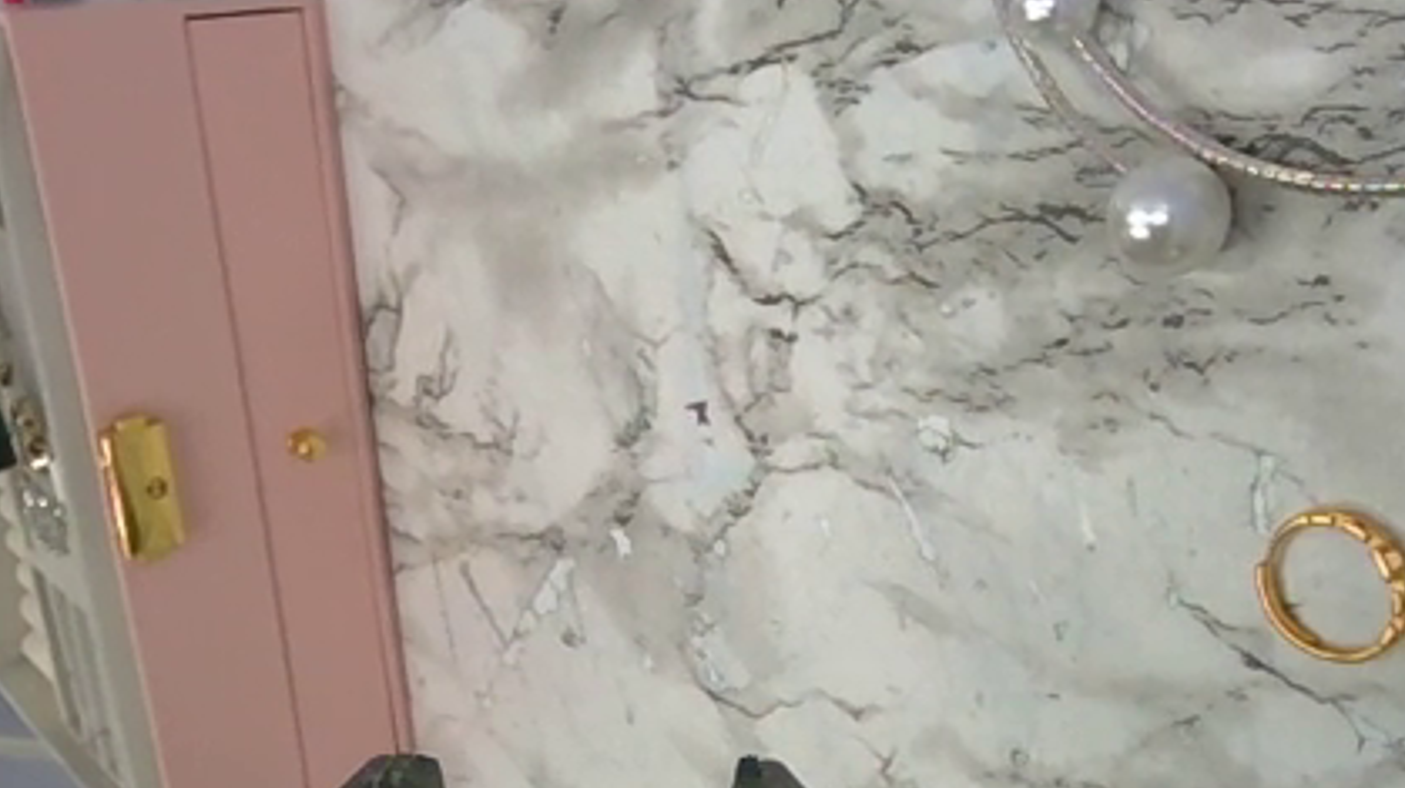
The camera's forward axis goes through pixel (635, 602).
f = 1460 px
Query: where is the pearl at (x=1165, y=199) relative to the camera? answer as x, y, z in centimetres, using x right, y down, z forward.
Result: (6.7, -5.1, 18.4)
